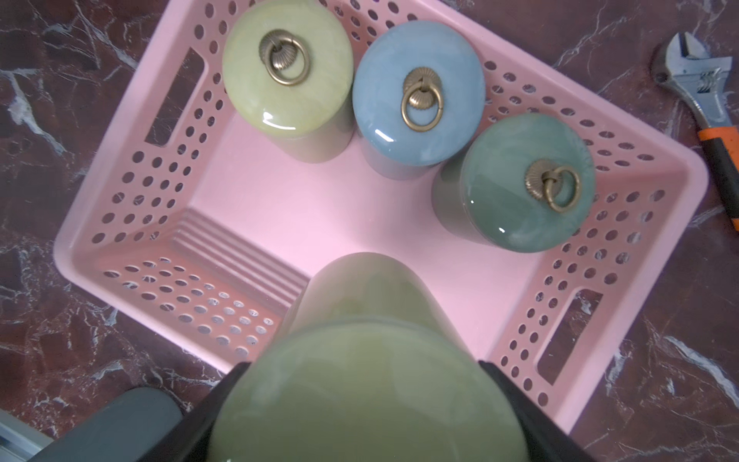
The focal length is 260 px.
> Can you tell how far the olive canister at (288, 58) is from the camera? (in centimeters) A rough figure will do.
14 centimeters
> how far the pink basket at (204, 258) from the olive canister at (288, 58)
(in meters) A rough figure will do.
0.19 meters
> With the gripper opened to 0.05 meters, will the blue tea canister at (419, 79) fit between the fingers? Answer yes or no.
no
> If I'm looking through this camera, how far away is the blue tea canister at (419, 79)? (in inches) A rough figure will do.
6 inches
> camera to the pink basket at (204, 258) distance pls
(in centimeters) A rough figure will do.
25 centimeters
